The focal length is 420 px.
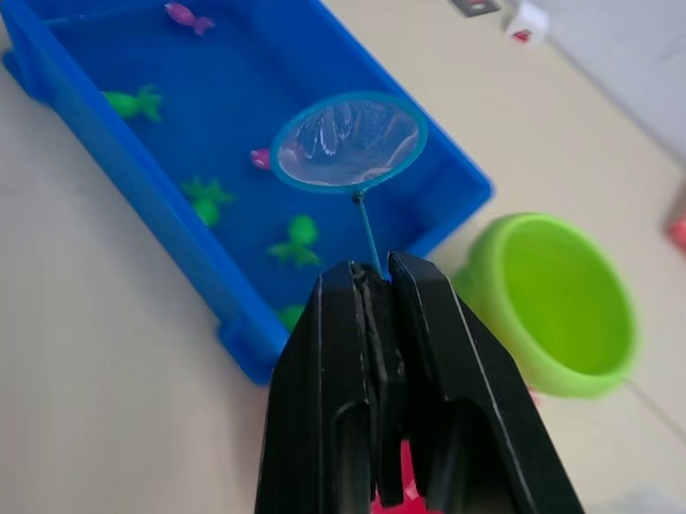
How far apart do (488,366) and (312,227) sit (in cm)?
22.8

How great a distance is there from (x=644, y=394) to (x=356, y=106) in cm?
37.0

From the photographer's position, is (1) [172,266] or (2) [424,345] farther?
(1) [172,266]

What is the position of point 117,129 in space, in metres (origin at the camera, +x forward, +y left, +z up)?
(0.211, 0.114, 0.062)

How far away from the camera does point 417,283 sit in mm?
72

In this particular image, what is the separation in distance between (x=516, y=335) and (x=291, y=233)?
0.488 feet

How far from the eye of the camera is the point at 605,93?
1.997 feet

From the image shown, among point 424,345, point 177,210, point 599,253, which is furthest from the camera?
point 599,253

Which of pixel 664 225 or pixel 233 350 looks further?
pixel 664 225

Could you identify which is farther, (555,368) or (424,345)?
(555,368)

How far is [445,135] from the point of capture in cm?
29.8

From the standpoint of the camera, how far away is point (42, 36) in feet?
0.705

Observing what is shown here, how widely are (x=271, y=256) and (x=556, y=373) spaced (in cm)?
17.8

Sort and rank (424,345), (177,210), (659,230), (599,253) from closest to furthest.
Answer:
(424,345)
(177,210)
(599,253)
(659,230)

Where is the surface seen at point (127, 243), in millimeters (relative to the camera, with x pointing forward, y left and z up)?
(259, 134, 6)

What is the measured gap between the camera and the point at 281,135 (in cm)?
21.1

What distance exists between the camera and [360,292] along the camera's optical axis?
0.242 feet

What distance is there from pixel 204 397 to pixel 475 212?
198 mm

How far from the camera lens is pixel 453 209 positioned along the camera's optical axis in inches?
12.09

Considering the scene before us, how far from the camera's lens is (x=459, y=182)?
29.8 centimetres

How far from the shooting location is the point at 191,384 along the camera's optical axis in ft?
0.781

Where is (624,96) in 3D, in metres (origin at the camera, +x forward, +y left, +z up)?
(0.625, -0.420, 0.233)

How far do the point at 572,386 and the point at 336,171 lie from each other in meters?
0.171
